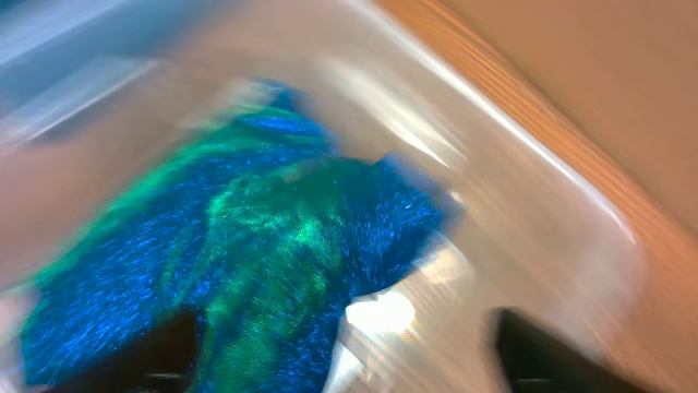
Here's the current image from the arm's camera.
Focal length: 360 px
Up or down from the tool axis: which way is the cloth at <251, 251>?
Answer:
down
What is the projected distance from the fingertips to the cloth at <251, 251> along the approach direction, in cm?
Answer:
11.7
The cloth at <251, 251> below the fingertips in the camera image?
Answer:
no
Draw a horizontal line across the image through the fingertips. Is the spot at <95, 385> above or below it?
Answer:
below
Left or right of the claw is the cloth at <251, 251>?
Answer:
left
